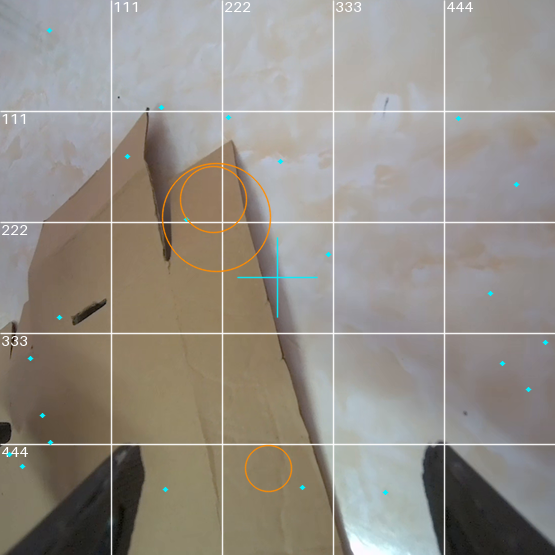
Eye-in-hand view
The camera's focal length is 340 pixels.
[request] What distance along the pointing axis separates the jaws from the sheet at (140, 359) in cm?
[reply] 9.2 cm.
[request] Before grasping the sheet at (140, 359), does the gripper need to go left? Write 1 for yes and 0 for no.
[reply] 1
